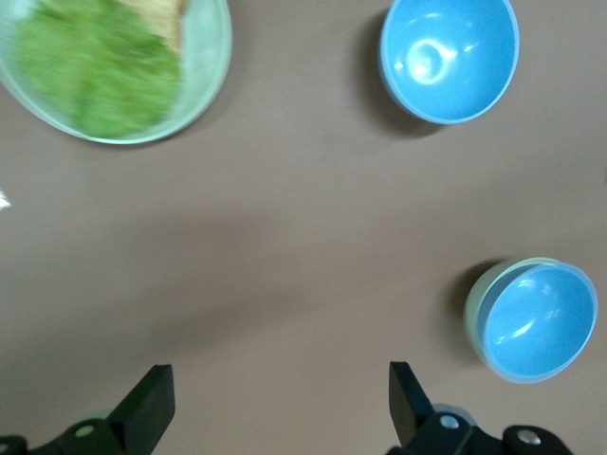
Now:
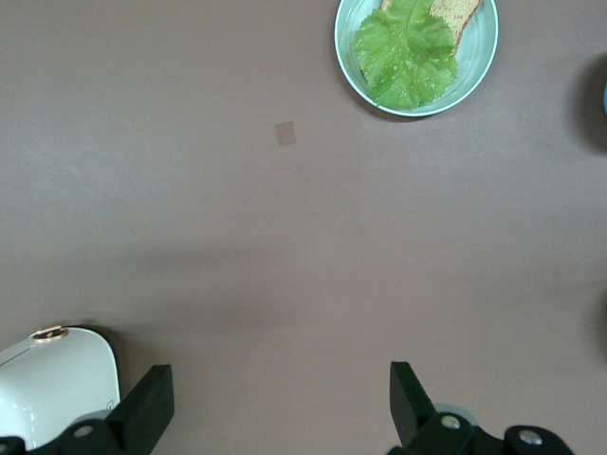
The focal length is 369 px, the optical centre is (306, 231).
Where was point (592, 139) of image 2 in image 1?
[388, 122]
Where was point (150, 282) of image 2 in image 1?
out of view
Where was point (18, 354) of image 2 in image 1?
out of view
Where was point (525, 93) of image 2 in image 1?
[295, 79]
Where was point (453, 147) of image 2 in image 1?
[222, 165]
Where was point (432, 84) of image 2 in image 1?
[152, 96]
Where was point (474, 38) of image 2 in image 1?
[207, 17]
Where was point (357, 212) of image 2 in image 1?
[121, 275]
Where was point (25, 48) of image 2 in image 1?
out of view
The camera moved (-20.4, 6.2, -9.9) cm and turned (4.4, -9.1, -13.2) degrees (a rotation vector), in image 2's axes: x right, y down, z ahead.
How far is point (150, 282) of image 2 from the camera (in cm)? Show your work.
Same point in image 1: out of view, so can't triangulate
Estimated depth ≈ 51.3 cm
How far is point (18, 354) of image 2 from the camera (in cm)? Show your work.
Same point in image 1: out of view, so can't triangulate
Estimated depth ≈ 44.8 cm
